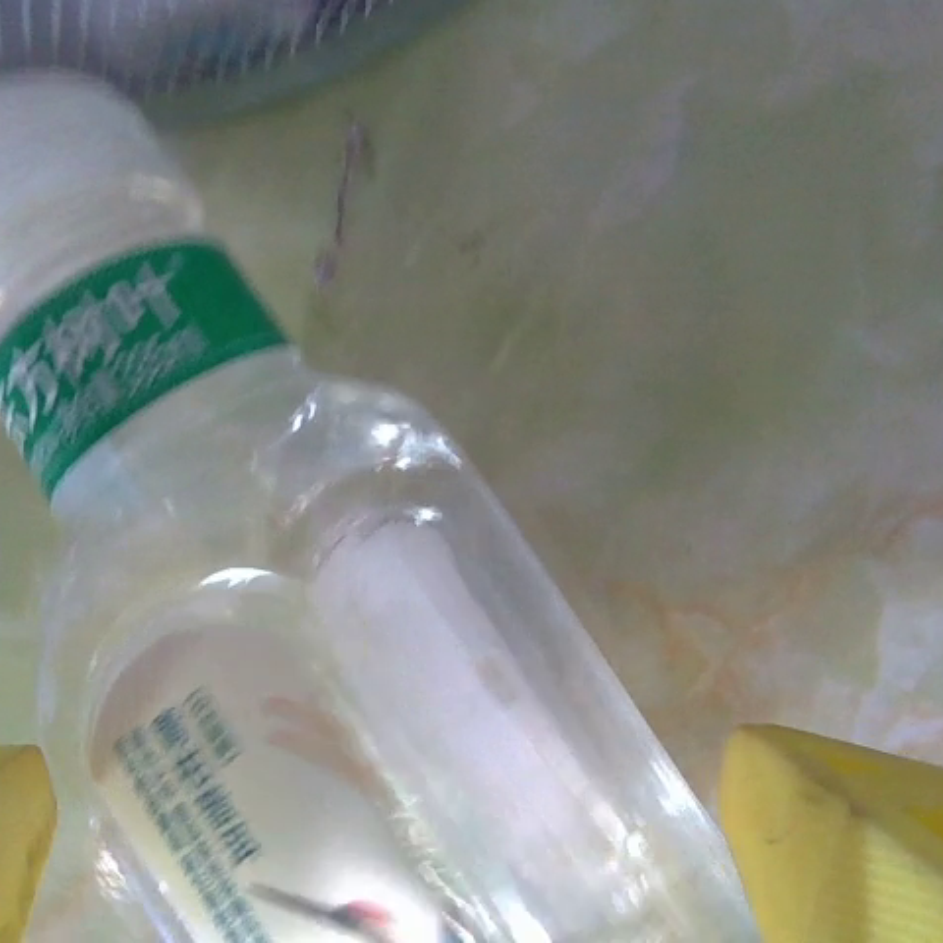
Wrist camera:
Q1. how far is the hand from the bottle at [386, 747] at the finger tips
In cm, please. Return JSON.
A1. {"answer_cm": 1.0}

